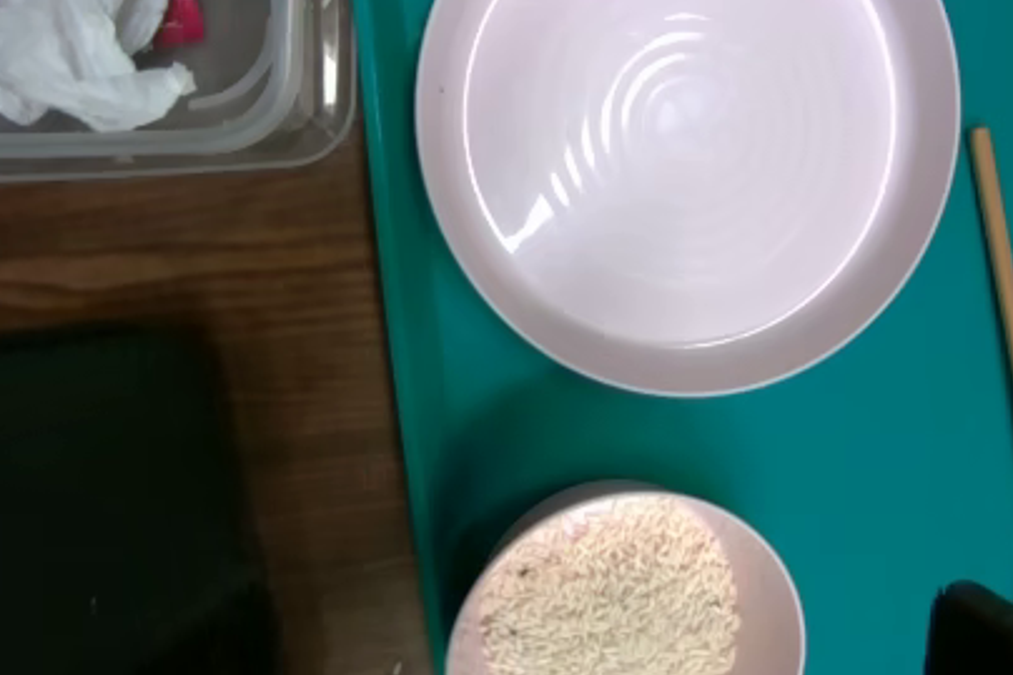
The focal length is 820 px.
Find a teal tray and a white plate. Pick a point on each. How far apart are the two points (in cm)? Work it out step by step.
Teal tray: pixel (863, 457), depth ≈ 32.3 cm
White plate: pixel (690, 89), depth ≈ 28.3 cm
Gap in the image plane ≈ 15.3 cm
Depth gap = 32.3 - 28.3 = 4.0 cm
Total distance = √(gap in the image plane² + depth gap²) = √(15.3² + 4.0²) = 15.8 cm
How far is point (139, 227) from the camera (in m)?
0.262
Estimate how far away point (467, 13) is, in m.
0.259
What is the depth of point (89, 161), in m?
0.256
